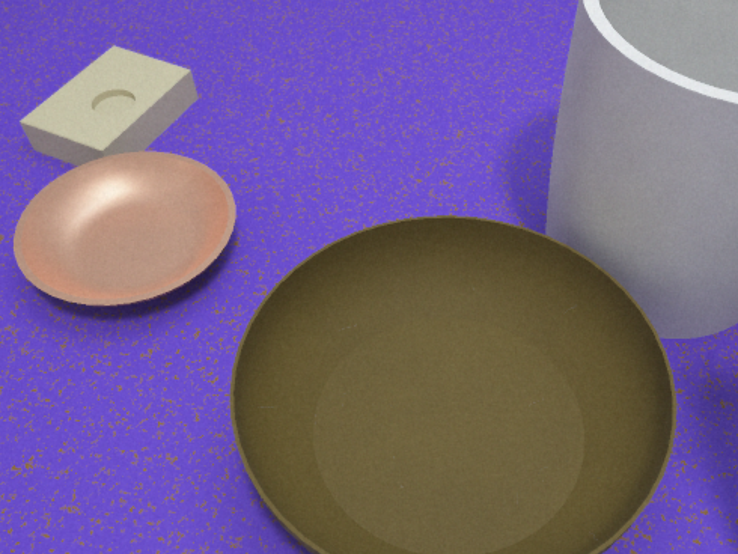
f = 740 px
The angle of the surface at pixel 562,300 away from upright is 35 degrees.
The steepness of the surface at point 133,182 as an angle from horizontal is 40 degrees.
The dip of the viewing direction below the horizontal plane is 49 degrees.
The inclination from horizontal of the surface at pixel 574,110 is 89 degrees.
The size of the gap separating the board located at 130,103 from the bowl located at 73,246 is 0.6 centimetres.
